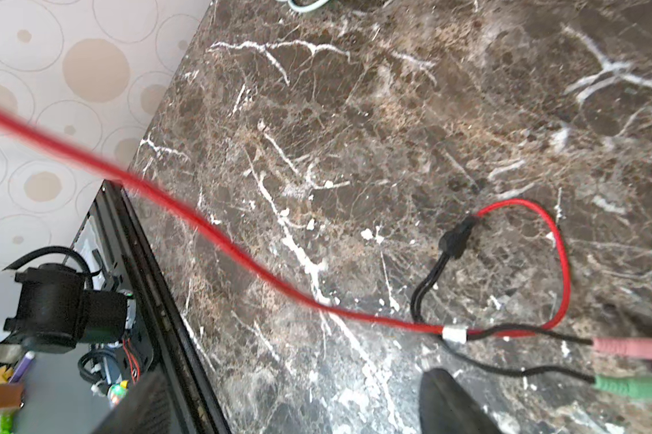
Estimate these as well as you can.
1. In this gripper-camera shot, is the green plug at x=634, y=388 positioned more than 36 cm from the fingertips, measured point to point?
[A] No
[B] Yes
[A]
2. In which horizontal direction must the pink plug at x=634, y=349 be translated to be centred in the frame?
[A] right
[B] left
[B]
